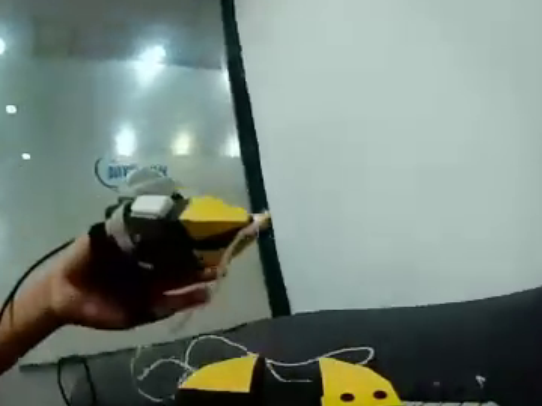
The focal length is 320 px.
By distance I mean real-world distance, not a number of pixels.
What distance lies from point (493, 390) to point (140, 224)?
32.1cm

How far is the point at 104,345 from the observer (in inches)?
31.25

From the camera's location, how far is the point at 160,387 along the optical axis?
1.360ft

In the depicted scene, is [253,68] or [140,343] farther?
[253,68]

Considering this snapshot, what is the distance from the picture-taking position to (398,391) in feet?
0.83

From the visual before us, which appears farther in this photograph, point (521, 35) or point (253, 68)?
point (253, 68)

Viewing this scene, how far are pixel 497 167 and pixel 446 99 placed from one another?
0.18 m

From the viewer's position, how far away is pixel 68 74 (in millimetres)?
911

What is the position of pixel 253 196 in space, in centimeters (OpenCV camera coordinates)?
(-6.4, -2.5, 117.6)

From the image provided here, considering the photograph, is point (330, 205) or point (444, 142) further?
point (330, 205)

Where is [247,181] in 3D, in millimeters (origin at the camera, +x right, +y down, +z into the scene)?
(-88, -82, 1191)

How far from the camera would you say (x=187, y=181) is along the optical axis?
1.06 meters

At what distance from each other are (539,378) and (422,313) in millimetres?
411

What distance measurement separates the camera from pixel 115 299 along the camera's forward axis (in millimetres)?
269

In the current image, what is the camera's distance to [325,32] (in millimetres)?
851

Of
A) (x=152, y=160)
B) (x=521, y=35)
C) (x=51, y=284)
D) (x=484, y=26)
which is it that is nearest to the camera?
(x=51, y=284)

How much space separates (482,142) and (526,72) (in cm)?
17.0

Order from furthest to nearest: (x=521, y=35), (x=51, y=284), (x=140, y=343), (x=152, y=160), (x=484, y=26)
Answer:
(x=152, y=160) → (x=140, y=343) → (x=484, y=26) → (x=521, y=35) → (x=51, y=284)

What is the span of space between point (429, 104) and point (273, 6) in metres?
0.81

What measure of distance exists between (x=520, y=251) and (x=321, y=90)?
68.0cm

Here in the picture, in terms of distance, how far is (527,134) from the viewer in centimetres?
42.3

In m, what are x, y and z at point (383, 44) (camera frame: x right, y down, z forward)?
(0.271, -0.398, 0.685)

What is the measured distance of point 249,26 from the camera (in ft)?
4.07
